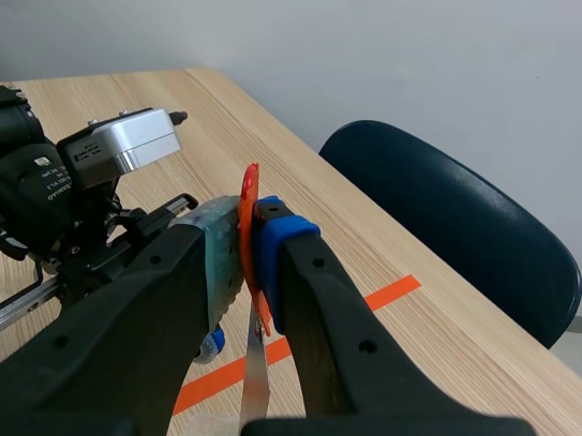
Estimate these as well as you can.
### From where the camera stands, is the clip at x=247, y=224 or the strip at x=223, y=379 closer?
the clip

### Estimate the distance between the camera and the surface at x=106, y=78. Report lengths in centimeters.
~79.4 centimeters

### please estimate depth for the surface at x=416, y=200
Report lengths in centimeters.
~63.4 centimeters

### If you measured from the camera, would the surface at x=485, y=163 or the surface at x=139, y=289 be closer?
the surface at x=139, y=289

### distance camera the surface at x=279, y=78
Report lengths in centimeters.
~92.8 centimeters

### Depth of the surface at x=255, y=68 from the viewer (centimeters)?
~91.5 centimeters

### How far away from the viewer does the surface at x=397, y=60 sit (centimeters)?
~90.0 centimeters

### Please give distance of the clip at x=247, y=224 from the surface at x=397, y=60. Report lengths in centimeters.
~88.6 centimeters

